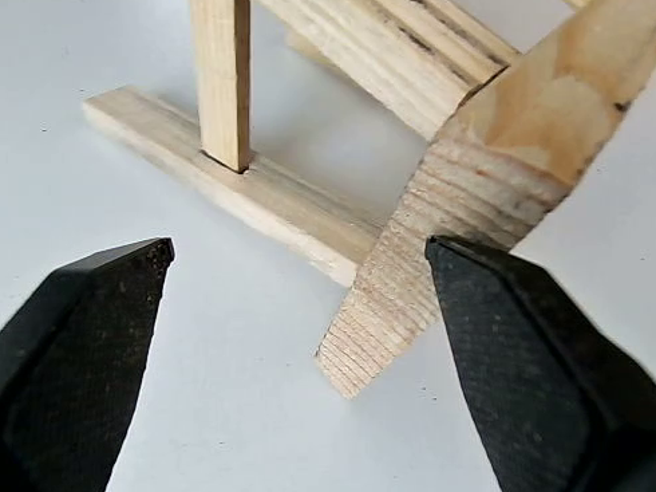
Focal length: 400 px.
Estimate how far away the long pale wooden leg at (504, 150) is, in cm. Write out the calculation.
Physical size: about 2.9 cm
Edge pixels: (460, 106), (557, 203)
Size in pixels = sqrt((557 - 460)^2 + (203 - 106)^2) = 137 px
Depth = focal length * physical size / size in pixels = 400 * 2.9 / 137 = 8.5 cm
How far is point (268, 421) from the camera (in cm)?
16.7
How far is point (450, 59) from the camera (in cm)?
11.0
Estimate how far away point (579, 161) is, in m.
0.079
